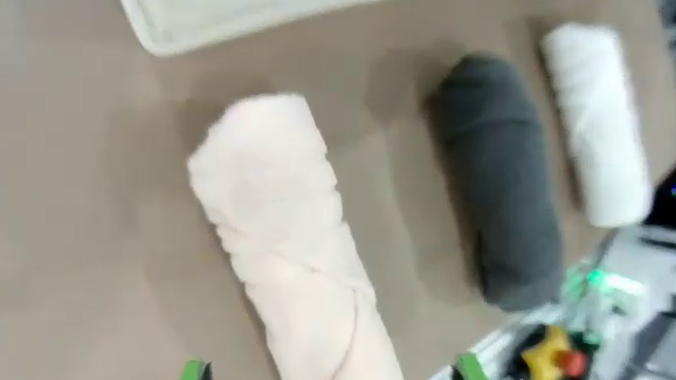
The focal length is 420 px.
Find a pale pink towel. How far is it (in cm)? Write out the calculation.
Pixel: (298, 261)
Edge pixels: (247, 295), (355, 248)
Size in pixels = √((355 − 247)² + (295 − 248)²) = 118 px
Actual size ≈ 6.8 cm
Distance from the camera = focal length × actual size / size in pixels = 420 × 6.8 / 118 = 24.2 cm
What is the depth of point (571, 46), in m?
0.335
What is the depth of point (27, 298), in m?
0.220
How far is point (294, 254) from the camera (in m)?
0.220
